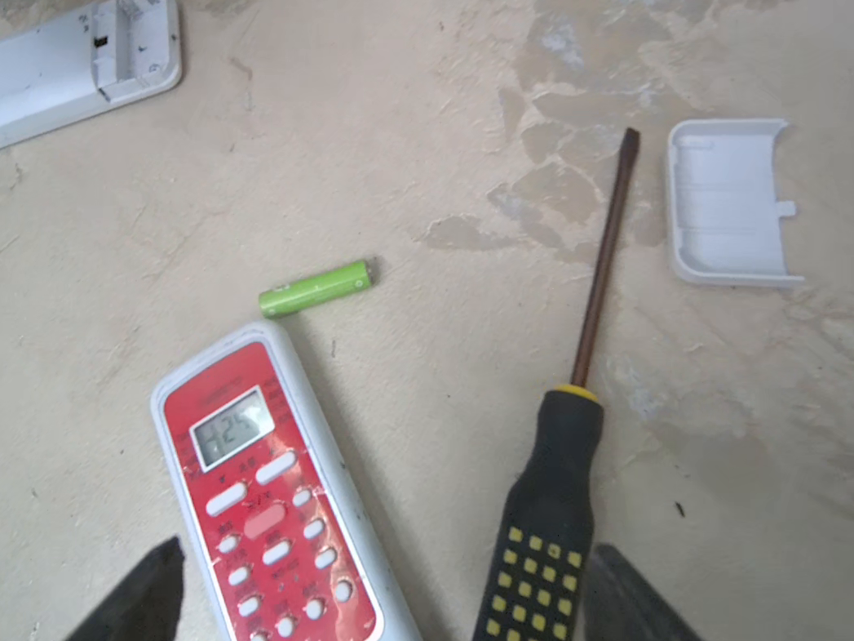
<question>If you ran np.fliplr on the photo, which side would the remote appear on, left or right?</question>
<answer>Right</answer>
<question>In a coordinate system for this image where y increases upward, would the battery at pixel (316, 289) get a higher y value than the remote?</question>
<answer>Yes</answer>
<question>With y measured upward from the image's bottom edge, is the y of the battery at pixel (316, 289) less than the y of the remote?</question>
<answer>No</answer>
